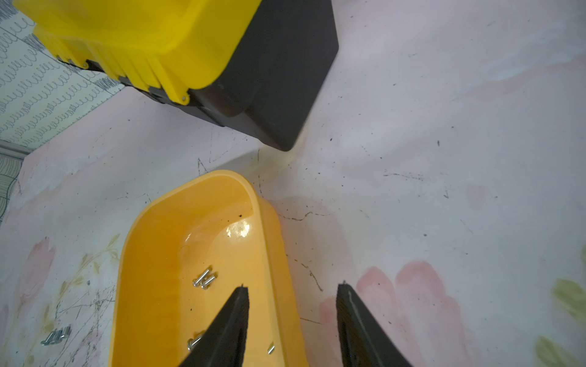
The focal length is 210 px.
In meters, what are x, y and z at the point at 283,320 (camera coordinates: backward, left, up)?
(-0.137, 0.004, -0.087)

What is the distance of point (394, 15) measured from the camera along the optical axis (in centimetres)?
24.1

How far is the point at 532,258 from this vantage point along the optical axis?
13.9 cm

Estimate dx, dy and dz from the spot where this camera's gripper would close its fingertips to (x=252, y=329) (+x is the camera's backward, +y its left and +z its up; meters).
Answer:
(-0.101, 0.036, -0.082)

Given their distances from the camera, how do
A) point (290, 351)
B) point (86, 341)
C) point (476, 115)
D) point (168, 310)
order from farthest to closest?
point (86, 341) > point (168, 310) > point (476, 115) > point (290, 351)

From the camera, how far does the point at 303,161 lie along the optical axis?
0.231 meters

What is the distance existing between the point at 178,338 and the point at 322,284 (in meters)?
0.168

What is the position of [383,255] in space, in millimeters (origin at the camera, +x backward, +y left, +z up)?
(-174, -80, -60)

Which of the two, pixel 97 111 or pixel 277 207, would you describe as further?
pixel 97 111

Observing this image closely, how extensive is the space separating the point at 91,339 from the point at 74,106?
1.784 feet

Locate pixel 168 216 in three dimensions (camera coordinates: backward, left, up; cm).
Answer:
(-22.6, 13.4, -3.7)

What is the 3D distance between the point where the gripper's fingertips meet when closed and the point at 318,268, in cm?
10.3

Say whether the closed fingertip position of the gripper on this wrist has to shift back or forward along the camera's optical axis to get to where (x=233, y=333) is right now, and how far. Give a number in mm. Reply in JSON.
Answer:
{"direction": "back", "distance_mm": 17}

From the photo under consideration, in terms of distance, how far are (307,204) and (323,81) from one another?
0.143 m

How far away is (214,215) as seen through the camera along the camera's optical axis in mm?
250

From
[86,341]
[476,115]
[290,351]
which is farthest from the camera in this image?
[86,341]

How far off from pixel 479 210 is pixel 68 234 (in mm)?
615

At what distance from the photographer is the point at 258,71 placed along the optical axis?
0.450ft

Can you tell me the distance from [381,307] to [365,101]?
0.184 meters

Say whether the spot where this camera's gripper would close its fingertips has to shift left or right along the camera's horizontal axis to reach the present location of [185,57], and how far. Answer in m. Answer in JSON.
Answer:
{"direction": "left", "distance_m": 0.054}

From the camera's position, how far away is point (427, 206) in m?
0.172

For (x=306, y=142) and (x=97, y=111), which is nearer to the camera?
(x=306, y=142)

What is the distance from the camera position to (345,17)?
26.9 centimetres

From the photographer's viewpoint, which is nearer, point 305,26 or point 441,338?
point 441,338

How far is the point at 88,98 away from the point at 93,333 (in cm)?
52.3

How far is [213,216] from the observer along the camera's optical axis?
0.824 feet

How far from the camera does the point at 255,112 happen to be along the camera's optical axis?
0.167m
